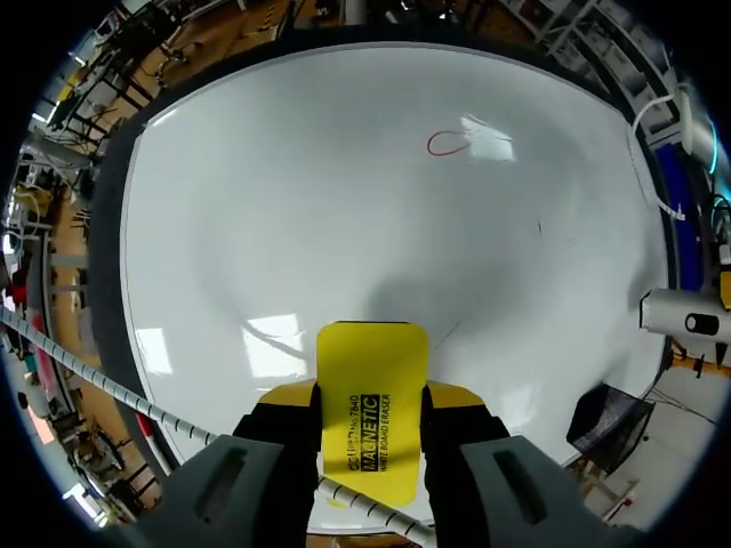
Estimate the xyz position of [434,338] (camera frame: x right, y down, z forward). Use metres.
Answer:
(0.048, 0.045, 0.176)

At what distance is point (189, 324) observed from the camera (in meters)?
0.170

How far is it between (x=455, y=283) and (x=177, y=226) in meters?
0.253

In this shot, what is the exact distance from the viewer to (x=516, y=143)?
176 millimetres

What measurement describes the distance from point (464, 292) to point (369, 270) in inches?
2.95

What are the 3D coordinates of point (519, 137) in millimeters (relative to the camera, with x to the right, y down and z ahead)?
(148, -142, 176)

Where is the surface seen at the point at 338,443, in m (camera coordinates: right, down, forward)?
(-0.014, 0.072, 0.087)

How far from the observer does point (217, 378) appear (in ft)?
0.561

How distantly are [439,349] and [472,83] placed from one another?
268 millimetres

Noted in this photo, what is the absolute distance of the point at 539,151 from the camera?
0.177m

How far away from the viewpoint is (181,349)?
0.558 feet

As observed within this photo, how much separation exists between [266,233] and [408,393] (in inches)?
5.93

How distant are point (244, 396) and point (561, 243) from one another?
0.325 m

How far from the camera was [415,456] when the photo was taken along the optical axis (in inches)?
3.37

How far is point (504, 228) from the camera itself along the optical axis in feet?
0.578

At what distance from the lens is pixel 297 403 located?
7.5cm

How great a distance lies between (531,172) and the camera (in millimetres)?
177

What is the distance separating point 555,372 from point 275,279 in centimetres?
27.7
